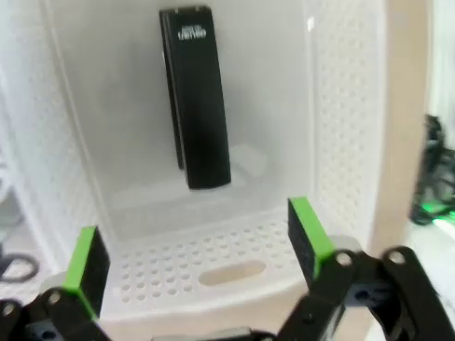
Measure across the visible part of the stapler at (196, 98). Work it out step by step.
Real size ≈ 11.1 cm
Edges: (184, 6), (208, 188)
Size in pixels = √((208 − 184)² + (188 − 6)²) = 184 px
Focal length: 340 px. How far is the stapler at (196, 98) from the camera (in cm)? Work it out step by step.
Depth = focal length × real size ÷ size in pixels = 340 × 11.1 ÷ 184 = 20.5 cm
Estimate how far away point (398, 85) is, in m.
0.266
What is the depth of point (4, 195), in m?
0.216
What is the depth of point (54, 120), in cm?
21.0
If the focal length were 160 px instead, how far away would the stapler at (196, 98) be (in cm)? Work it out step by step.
Depth = focal length × real size ÷ size in pixels = 160 × 11.1 ÷ 184 = 9.7 cm
